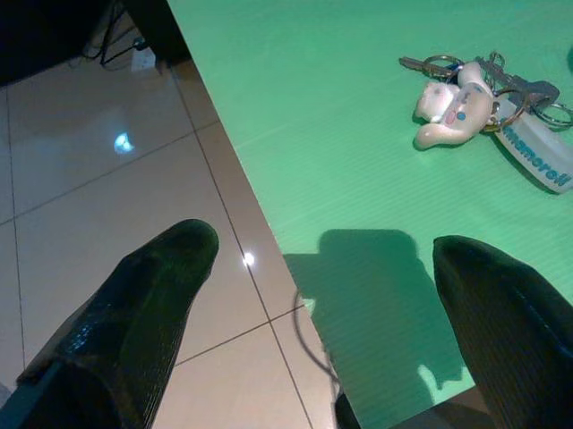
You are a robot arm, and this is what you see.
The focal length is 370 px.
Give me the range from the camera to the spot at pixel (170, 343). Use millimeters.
78
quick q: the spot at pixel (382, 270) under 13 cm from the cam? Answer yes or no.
No.
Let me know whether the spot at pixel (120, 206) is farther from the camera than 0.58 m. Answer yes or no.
Yes.
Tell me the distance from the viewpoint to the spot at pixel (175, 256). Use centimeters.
8.1
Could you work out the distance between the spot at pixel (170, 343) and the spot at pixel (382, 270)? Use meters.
0.111
